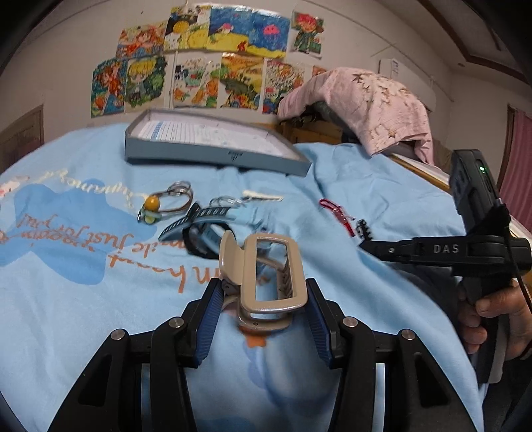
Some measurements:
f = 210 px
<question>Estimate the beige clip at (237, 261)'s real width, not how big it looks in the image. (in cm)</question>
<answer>The beige clip at (237, 261) is approximately 4.1 cm in width.</answer>
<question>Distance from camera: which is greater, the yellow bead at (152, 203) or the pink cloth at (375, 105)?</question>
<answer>Of the yellow bead at (152, 203) and the pink cloth at (375, 105), the more remote from the camera is the pink cloth.</answer>
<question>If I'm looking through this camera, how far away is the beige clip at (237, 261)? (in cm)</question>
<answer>The beige clip at (237, 261) lies at roughly 12.0 cm from the camera.</answer>
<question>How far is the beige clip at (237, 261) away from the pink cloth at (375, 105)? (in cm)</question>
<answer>In the real scene, the beige clip at (237, 261) and the pink cloth at (375, 105) are separated by 66.9 cm, point to point.</answer>
